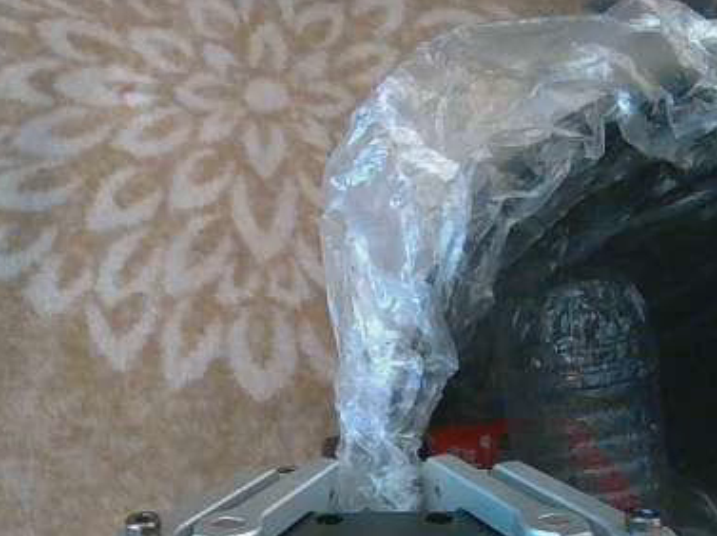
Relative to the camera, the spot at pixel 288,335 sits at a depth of 463 millimetres.
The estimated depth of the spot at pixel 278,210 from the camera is 502 millimetres.
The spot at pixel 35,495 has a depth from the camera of 389 millimetres.
